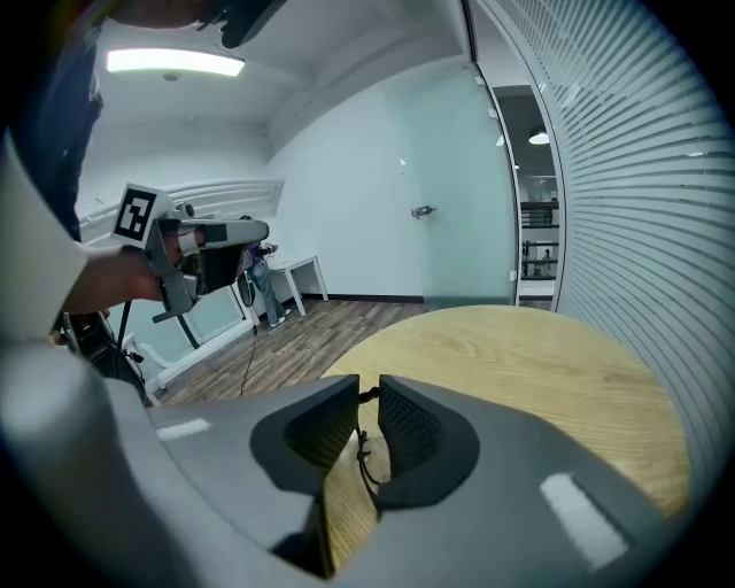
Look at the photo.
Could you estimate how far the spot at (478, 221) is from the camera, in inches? 49.4
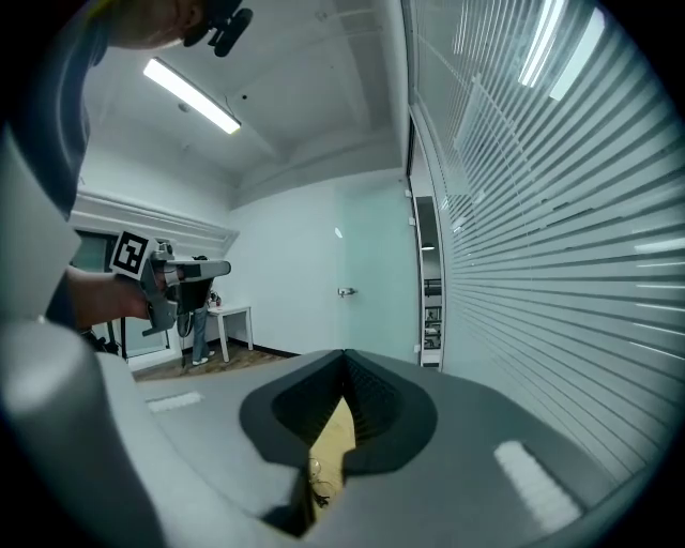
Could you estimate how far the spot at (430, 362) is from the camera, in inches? 60.0
